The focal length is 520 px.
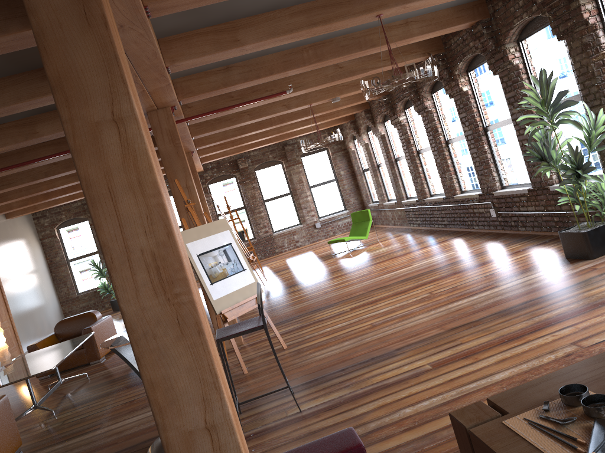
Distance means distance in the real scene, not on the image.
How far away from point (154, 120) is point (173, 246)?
464cm

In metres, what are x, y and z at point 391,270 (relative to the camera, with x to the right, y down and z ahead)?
(1.41, 1.08, 8.28)

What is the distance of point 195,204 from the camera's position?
21.1 ft

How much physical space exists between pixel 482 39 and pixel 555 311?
419 centimetres

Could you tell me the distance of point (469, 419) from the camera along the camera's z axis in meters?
2.00

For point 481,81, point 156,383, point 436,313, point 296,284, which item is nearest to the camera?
point 156,383

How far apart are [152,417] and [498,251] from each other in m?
4.97

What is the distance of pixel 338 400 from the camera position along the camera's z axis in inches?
155

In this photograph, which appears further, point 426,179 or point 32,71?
point 426,179

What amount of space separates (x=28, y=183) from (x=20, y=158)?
1639mm

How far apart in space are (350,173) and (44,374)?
1046 centimetres

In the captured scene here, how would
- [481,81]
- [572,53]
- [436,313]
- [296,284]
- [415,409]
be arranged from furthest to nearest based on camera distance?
[296,284] → [481,81] → [572,53] → [436,313] → [415,409]

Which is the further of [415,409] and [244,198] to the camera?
[244,198]

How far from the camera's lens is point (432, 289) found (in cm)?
632

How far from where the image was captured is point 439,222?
11.0 m

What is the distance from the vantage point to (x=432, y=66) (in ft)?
17.1

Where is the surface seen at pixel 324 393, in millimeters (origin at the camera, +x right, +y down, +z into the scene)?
(175, 1518, 4145)

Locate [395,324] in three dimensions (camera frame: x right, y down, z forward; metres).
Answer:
(0.96, 1.26, 5.38)

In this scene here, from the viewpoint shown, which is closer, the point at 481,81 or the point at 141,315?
the point at 141,315

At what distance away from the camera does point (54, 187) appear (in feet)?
34.0

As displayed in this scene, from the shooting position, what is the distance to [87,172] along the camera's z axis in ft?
6.77

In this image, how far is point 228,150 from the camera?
13817 mm

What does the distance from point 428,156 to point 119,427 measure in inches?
318
